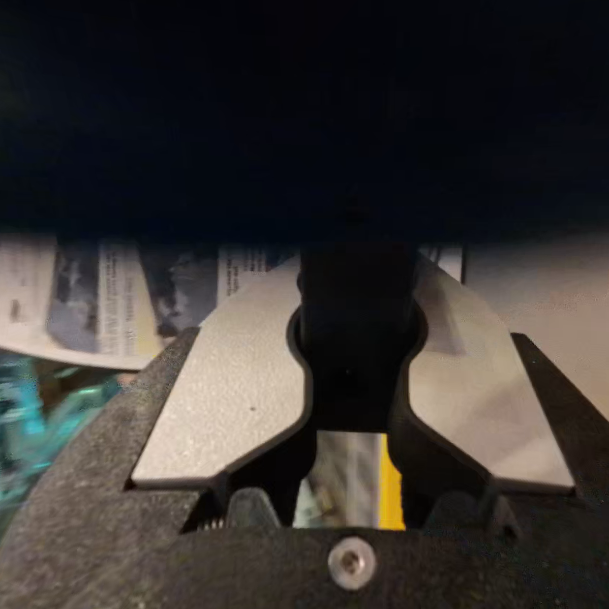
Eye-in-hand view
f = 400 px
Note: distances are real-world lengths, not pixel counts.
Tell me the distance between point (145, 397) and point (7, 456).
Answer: 471.5cm
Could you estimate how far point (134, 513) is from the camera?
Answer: 6.4cm
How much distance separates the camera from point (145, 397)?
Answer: 8.2cm
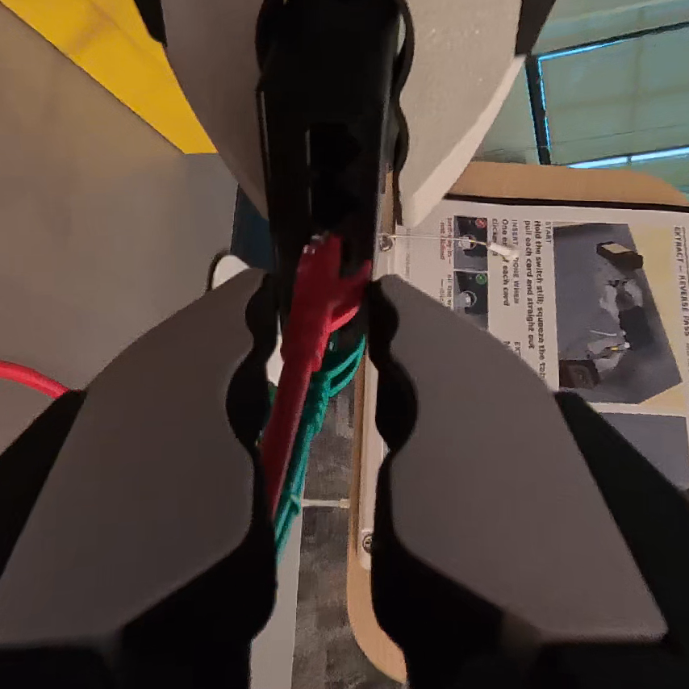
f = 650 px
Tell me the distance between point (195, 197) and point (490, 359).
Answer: 41.1cm
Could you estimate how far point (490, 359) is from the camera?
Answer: 10.3cm
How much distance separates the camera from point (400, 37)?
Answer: 13.4cm
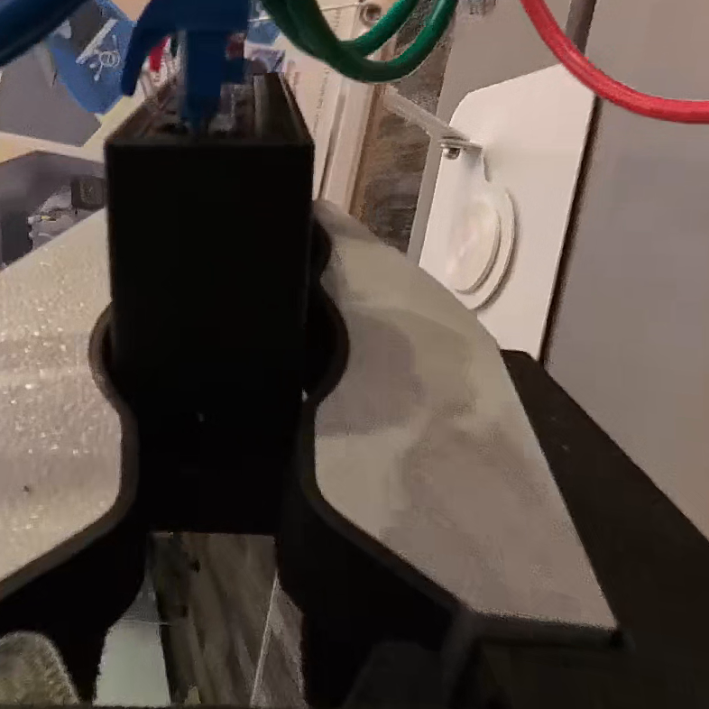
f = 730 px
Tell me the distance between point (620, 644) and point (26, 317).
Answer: 7.4cm
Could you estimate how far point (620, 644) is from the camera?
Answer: 7.1cm
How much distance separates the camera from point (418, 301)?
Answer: 10.5cm
